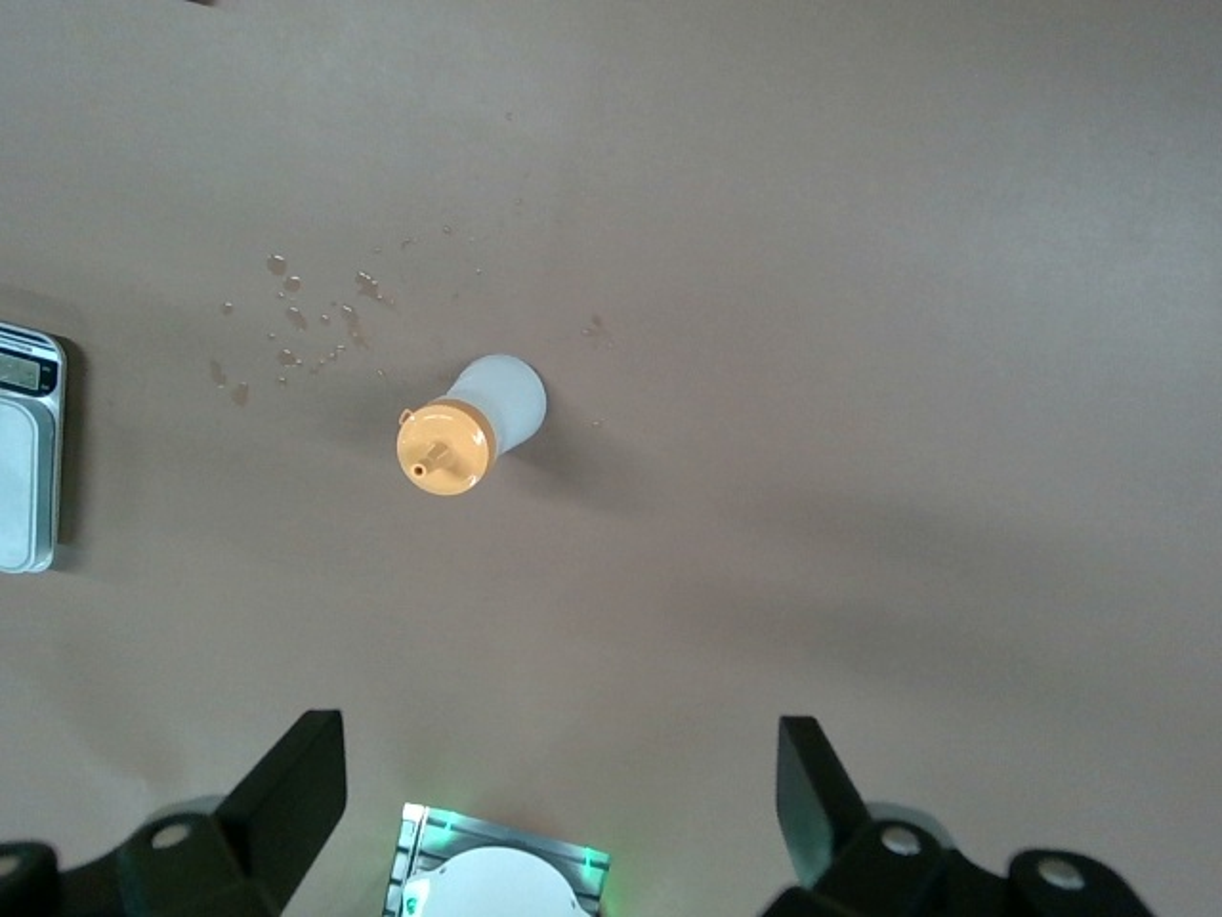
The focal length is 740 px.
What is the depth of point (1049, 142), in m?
0.500
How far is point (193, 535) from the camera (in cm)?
61.6
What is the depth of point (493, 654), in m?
0.629
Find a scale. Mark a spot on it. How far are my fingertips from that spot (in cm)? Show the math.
Where the fingertips would meet: at (567, 731), depth ~ 16.4 cm
Scale: at (31, 358), depth ~ 56.1 cm
Forward = object depth - fingertip depth = 56.1 - 16.4 = 39.7 cm
Right of the fingertips ~ -43.7 cm
Down from the fingertips ~ -13.9 cm
Distance = sqrt(forward**2 + right**2 + down**2) = sqrt(39.7**2 + (-43.7)**2 + (-13.9)**2) = 60.7 cm
